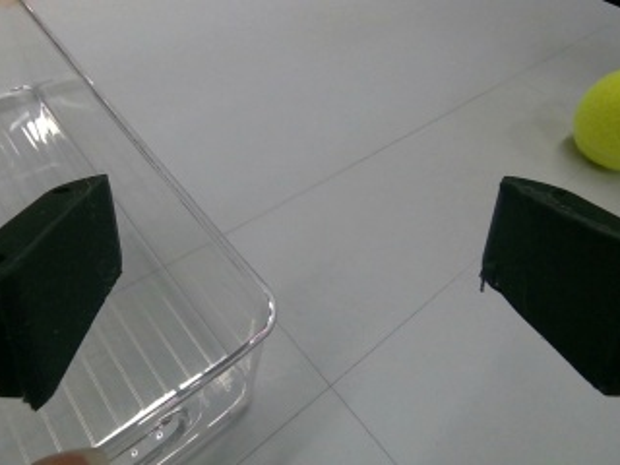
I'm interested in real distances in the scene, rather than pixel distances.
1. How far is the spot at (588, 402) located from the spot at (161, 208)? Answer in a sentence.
My estimate is 224 millimeters.
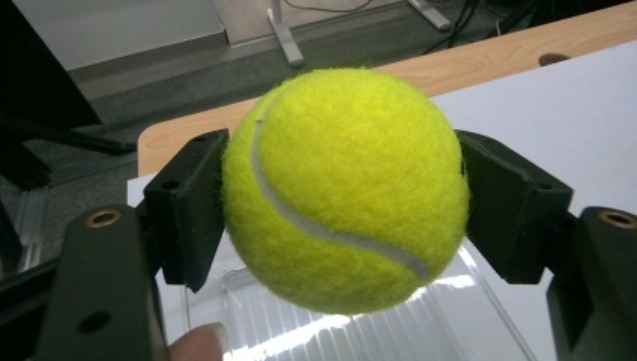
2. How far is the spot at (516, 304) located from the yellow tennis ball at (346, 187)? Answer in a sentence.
My estimate is 231 millimeters.
